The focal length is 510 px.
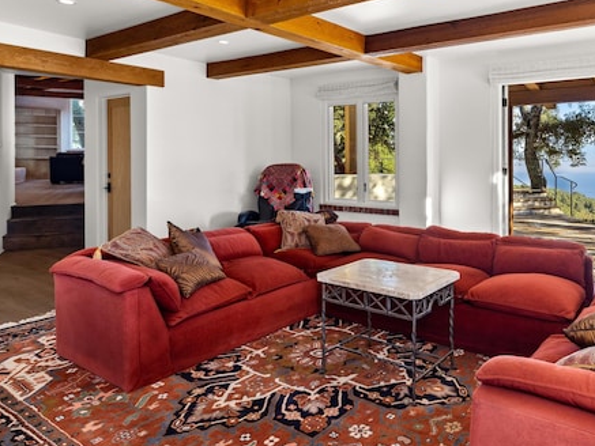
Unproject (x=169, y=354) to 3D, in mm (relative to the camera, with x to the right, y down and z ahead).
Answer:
(-773, 802, 3144)

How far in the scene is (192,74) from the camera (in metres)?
6.21

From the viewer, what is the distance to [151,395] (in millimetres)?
2907

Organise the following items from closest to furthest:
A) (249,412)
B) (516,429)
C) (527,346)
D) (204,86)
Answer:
(516,429) → (249,412) → (527,346) → (204,86)

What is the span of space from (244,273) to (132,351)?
1136 millimetres

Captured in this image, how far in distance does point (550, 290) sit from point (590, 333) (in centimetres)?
145

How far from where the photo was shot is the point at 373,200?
673cm

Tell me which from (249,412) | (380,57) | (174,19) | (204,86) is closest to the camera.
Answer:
(249,412)

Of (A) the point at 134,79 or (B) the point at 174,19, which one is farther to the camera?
(A) the point at 134,79

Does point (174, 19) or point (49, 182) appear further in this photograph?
point (49, 182)

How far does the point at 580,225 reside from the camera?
24.3 feet

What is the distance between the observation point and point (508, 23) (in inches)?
158

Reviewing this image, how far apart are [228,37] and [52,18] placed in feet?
4.89

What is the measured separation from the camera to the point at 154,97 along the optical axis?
583cm

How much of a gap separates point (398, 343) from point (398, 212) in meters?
2.97

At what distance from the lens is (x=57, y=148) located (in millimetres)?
12885

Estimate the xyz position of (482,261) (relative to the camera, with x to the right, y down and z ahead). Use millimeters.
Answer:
(1492, 312, 3956)

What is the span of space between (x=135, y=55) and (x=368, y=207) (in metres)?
3.33

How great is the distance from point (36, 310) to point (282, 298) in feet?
7.65

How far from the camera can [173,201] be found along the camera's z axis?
6.06 metres

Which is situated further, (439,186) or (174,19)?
(439,186)

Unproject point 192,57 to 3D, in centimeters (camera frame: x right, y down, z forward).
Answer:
(-120, -192, 602)

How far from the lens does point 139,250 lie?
3462mm
